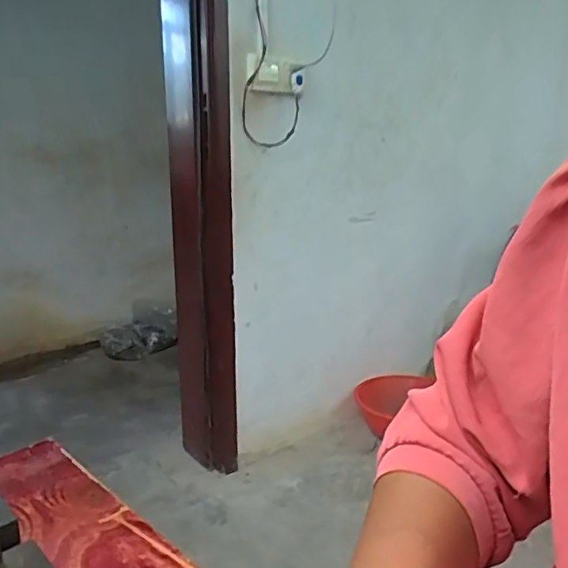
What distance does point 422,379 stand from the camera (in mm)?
2146

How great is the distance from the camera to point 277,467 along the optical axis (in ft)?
5.924

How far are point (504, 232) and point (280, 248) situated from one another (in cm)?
108.7

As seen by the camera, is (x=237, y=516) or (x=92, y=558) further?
(x=237, y=516)

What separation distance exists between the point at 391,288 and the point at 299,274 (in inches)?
17.87

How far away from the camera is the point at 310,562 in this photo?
131.3cm

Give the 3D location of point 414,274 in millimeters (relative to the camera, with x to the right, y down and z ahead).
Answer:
(495, -37, 2127)

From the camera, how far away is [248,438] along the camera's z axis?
70.10 inches

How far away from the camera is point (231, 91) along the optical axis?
141.6 centimetres

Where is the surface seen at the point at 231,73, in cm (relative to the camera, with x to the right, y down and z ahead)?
(-13.2, -52.6, 140.8)

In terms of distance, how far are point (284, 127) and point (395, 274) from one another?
2.613 feet

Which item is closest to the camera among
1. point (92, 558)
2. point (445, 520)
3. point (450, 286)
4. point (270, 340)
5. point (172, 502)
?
point (445, 520)

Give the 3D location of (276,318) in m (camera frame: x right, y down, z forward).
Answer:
(-0.024, 0.108, 1.768)

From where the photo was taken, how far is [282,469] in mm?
1805

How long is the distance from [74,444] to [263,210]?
107.1 cm

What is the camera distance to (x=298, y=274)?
1786 millimetres

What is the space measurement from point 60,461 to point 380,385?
172.7cm

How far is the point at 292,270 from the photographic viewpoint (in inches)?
69.44

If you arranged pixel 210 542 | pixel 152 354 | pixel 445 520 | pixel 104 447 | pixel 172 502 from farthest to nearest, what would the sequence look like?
pixel 152 354 > pixel 104 447 > pixel 172 502 > pixel 210 542 > pixel 445 520

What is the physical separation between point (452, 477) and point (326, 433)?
66.51 inches

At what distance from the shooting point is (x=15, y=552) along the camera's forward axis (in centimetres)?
26.5

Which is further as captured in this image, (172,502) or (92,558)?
(172,502)

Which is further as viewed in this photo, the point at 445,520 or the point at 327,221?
the point at 327,221
